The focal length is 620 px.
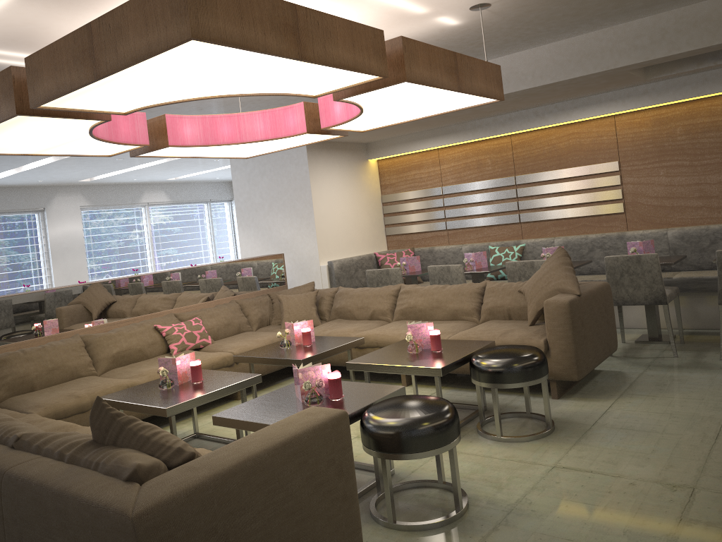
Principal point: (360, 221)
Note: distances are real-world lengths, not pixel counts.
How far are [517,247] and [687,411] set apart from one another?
3197mm

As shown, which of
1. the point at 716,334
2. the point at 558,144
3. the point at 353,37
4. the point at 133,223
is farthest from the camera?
the point at 133,223

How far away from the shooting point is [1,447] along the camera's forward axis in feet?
6.79

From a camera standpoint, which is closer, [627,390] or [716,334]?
[627,390]

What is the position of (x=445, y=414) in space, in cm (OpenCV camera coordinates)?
(34, 78, 253)

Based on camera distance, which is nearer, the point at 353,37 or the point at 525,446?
the point at 353,37

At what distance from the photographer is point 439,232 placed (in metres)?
7.31

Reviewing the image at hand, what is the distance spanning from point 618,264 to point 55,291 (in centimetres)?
414

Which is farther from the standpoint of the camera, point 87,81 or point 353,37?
point 353,37

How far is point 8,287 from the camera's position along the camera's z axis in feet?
34.3

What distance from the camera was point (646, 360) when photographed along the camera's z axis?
14.8ft

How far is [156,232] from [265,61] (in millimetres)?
11053

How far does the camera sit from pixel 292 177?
22.7 feet

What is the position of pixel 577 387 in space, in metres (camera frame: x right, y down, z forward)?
(1.41, 1.08, 4.07)

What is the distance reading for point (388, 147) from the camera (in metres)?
7.44

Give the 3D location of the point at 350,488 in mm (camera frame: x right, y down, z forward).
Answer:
(-33, 858, 2011)

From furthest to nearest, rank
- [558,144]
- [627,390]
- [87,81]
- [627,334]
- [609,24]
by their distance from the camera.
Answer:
[558,144] → [627,334] → [609,24] → [627,390] → [87,81]

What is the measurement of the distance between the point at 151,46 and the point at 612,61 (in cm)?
378

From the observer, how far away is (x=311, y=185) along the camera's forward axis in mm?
6777

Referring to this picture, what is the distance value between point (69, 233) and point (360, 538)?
34.8 feet

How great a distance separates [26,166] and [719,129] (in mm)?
8523

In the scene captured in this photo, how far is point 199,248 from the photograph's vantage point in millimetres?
13634

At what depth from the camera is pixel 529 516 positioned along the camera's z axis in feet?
8.08
